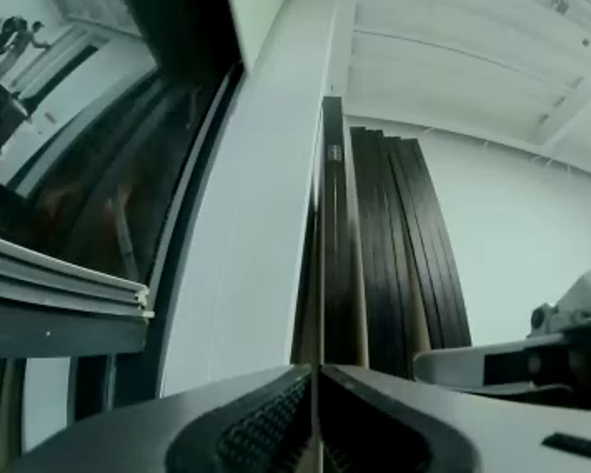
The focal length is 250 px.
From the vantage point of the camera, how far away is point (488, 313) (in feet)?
4.486

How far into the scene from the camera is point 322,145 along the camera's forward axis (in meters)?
0.695

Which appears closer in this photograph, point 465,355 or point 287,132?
point 465,355

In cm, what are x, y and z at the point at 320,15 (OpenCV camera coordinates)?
(9.3, -96.1, 88.3)

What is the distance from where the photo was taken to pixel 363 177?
2.595ft

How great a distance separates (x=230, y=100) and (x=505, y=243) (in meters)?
2.015

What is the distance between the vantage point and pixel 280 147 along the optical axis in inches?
25.09

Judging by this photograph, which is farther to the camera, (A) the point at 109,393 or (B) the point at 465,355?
(A) the point at 109,393

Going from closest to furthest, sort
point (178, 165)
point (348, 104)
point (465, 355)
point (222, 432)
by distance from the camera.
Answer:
point (222, 432) < point (465, 355) < point (178, 165) < point (348, 104)

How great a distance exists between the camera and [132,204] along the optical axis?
42.8 cm

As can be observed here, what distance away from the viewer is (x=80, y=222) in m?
0.324

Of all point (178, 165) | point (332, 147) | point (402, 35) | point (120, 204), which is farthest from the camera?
point (402, 35)

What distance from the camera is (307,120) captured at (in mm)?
666

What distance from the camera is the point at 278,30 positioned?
2.758 feet

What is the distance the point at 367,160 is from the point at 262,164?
0.387m

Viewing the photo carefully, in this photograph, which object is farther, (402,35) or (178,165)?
(402,35)

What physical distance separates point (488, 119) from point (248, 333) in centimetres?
251.9

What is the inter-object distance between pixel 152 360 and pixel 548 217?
9.161ft

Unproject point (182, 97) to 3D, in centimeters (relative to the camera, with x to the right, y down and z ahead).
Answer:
(-27.3, -33.0, 53.4)

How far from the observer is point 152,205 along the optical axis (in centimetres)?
47.8

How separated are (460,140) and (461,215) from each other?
0.774 meters

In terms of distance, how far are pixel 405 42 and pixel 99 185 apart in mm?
1961

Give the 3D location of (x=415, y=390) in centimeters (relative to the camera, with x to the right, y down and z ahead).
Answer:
(4.0, 5.3, 7.2)
